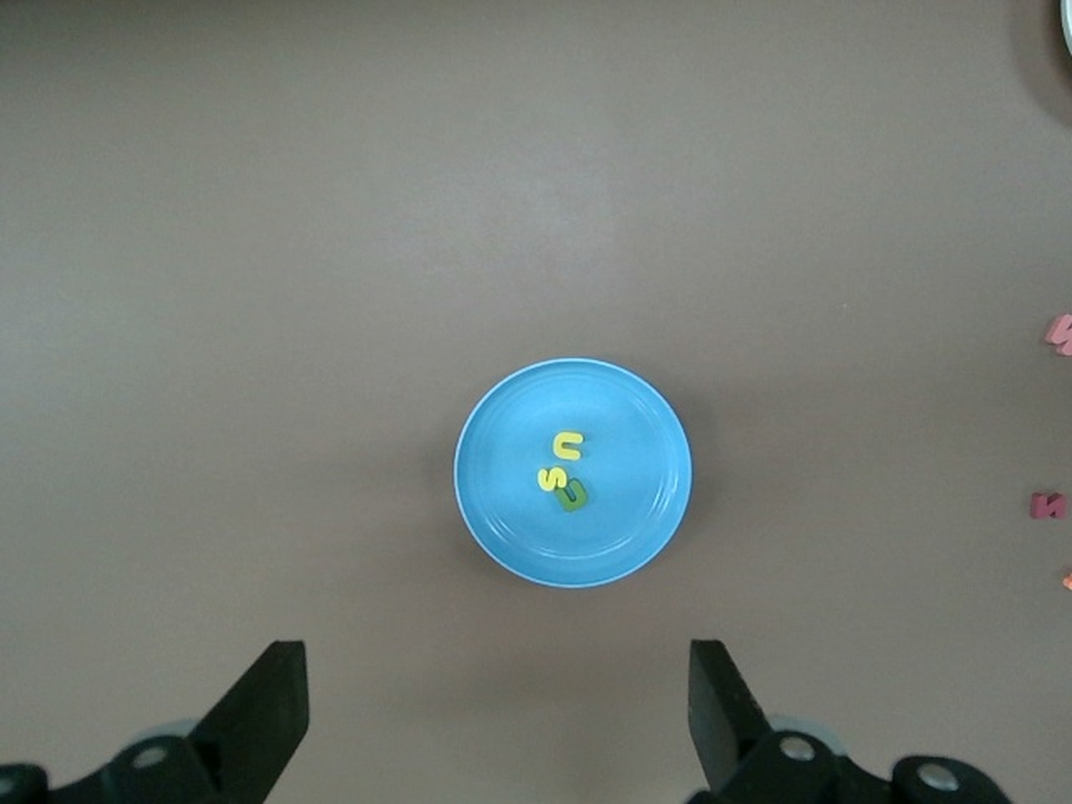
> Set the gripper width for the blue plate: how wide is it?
19.6 centimetres.
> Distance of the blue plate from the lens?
56.4 centimetres.
